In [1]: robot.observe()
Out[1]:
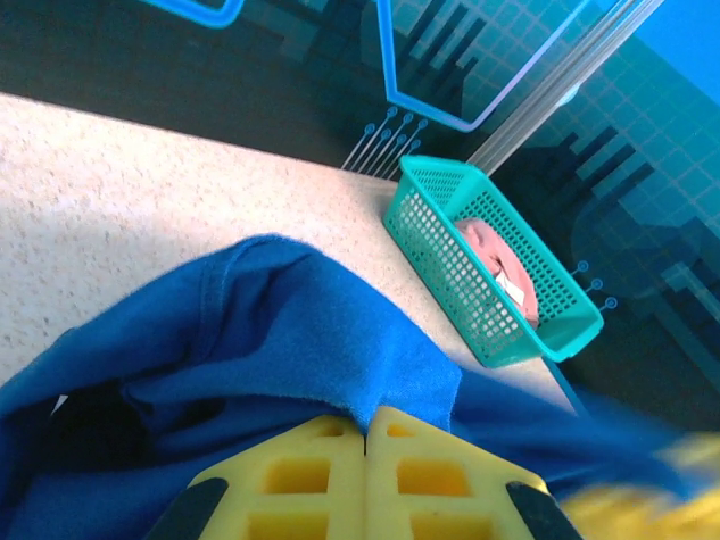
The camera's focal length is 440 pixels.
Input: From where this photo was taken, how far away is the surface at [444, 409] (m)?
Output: About 0.104 meters.
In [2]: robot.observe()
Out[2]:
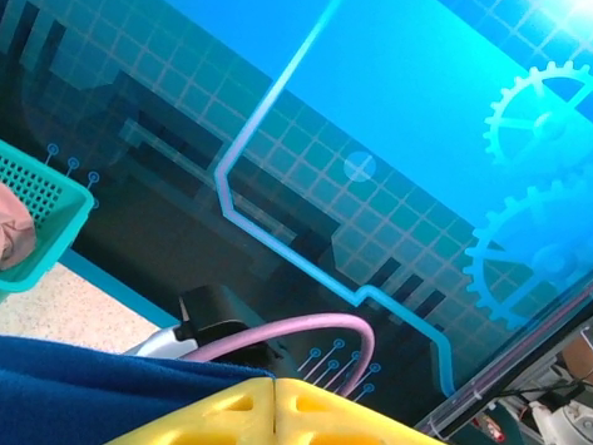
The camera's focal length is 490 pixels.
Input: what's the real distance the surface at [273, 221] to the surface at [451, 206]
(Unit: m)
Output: About 0.250 meters.
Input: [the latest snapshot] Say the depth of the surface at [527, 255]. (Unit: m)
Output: About 0.697 meters.
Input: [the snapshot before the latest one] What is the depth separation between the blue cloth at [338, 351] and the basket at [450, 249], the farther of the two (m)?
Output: About 0.515 meters.
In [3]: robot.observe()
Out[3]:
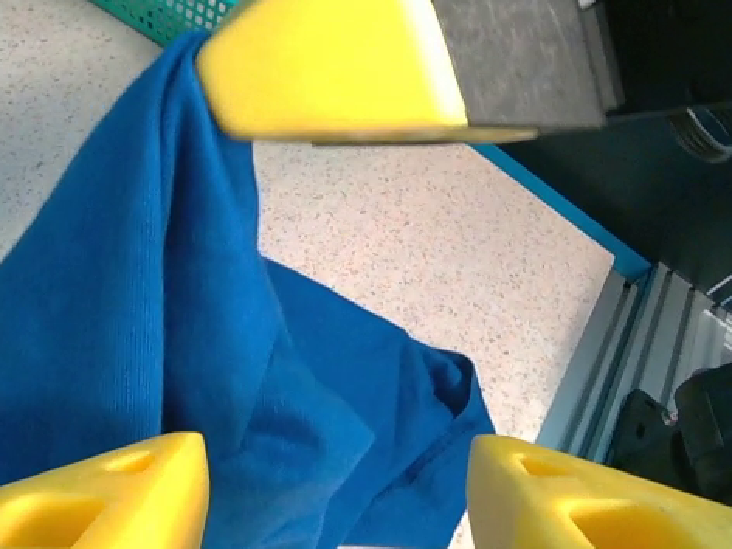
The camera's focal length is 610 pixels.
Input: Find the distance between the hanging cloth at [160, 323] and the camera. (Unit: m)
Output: About 0.099 meters.
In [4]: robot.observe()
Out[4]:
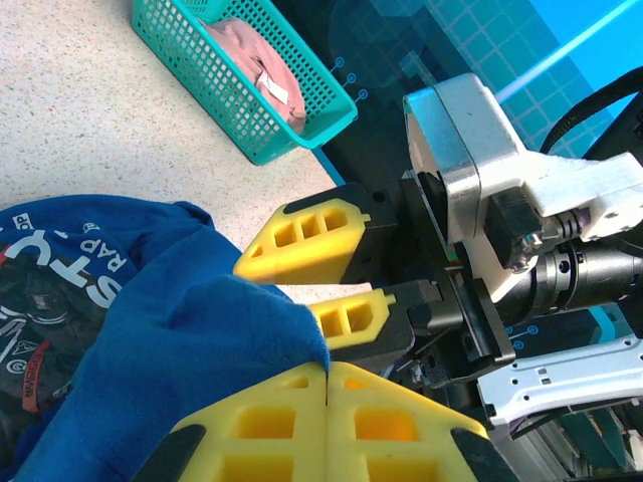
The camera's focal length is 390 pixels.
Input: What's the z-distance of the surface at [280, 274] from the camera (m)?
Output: About 0.181 meters.
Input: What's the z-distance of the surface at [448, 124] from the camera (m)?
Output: About 0.120 meters.
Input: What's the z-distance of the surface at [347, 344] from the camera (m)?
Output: About 0.145 meters.
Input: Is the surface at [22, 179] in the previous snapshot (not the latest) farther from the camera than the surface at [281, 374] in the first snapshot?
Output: Yes.
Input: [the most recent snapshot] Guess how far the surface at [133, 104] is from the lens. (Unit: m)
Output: About 0.498 meters.
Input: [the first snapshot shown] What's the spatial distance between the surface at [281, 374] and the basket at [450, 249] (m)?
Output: About 0.534 meters.
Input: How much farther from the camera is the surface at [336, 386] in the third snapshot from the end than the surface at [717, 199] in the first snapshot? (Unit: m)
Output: 0.210 meters.
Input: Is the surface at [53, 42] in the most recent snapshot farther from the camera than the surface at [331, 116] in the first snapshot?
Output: No.
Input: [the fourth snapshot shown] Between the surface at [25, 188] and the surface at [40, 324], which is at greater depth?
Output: The surface at [25, 188].
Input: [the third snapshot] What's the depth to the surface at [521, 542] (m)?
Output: About 0.073 meters.
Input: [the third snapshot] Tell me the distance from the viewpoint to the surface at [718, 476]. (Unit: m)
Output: About 0.374 meters.
